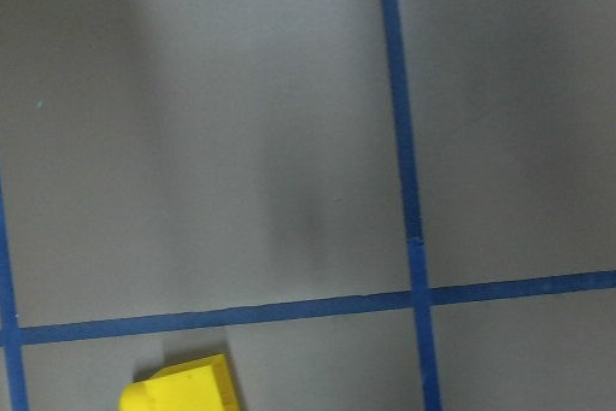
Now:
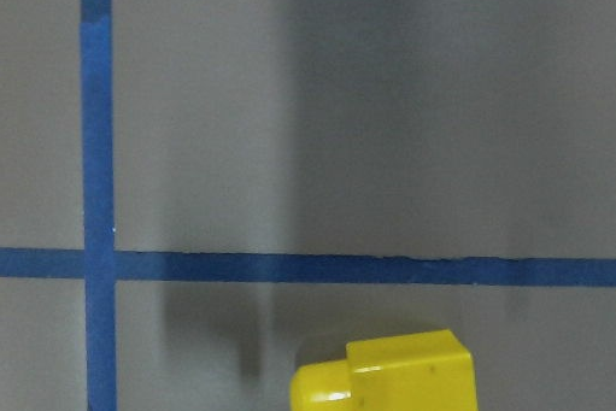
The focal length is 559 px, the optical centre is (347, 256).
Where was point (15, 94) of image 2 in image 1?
out of view
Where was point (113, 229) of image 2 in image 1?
[17, 315]
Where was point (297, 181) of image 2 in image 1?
[119, 275]
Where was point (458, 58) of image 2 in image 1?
[205, 192]
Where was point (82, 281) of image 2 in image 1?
[2, 348]
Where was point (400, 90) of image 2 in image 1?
[173, 215]
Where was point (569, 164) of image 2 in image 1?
[281, 246]
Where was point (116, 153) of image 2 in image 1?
[13, 271]
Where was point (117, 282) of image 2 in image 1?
[23, 346]
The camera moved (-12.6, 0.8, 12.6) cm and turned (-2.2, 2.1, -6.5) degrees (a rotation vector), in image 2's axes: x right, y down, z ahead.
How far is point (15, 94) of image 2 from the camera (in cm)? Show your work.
Same point in image 1: out of view, so can't triangulate
Depth ≈ 18.5 cm
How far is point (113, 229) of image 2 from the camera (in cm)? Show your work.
Same point in image 1: (17, 315)
Lens distortion: small
Without the rotation = (17, 315) rotated by (2.2, -2.1, 6.5) degrees = (-14, 255)
Shift in x = -14 - 113 = -127 px
Pixels from centre = -14 - 347 = -361 px
Depth = (focal length × move right - pixels from centre × move ahead) / shift = (559 × (-12.6) - (-361) × 12.6) / (-127) = (-7043.4 - (-4548.6)) / (-127) = -2494.8 / (-127) = 19.6 cm
